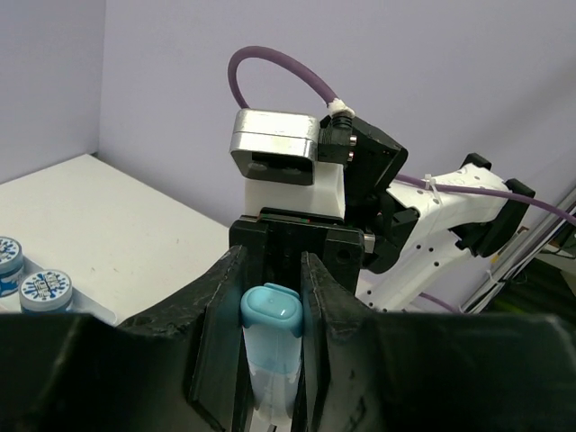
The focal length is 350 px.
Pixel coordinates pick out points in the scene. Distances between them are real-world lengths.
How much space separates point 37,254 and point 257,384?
2.085ft

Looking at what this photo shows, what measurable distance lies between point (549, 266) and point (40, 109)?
13.065 feet

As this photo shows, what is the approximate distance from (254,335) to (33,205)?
77.2 cm

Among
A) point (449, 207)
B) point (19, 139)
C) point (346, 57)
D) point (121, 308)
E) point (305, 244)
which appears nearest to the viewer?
point (305, 244)

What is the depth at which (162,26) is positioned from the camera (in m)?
0.737

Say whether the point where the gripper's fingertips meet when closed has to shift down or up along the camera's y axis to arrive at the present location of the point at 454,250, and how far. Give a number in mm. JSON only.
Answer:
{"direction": "down", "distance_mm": 26}

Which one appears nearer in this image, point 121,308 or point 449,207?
point 449,207

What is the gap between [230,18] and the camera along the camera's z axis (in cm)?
68.5

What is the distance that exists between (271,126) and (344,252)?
75 mm

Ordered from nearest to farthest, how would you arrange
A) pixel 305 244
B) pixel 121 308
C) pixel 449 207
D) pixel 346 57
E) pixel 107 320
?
pixel 305 244 → pixel 449 207 → pixel 107 320 → pixel 121 308 → pixel 346 57

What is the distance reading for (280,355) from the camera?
12.7cm

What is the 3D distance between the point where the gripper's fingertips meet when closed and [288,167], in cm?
5.4

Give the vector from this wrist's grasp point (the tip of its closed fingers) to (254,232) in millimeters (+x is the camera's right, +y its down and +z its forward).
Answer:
(-12, -10, 40)

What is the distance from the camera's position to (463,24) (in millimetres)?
555

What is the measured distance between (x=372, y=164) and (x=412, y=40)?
0.457 m

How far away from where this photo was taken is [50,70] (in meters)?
0.705

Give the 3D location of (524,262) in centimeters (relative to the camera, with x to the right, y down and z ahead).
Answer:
(46.3, 8.4, 68.7)

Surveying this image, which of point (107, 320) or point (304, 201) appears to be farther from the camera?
point (107, 320)

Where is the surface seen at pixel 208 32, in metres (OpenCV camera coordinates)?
(-0.162, -0.378, 0.712)

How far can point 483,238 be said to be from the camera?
1.537 ft

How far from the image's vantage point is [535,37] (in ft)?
1.739

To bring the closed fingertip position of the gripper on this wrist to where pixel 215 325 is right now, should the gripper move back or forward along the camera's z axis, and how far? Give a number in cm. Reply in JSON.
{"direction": "back", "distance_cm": 6.7}

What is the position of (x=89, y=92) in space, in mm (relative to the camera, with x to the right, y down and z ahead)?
(-466, -298, 822)

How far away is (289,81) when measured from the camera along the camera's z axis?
703 millimetres

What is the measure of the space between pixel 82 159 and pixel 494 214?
90.0 centimetres

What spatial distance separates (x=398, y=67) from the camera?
2.027ft

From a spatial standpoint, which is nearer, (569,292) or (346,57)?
(346,57)
